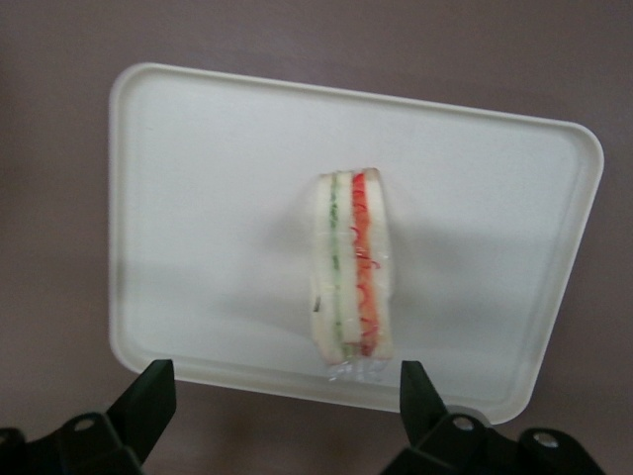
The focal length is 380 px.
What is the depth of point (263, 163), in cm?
30.9
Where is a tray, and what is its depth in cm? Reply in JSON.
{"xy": [199, 197], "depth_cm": 31.8}
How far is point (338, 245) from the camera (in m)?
0.27
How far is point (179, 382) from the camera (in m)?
0.36
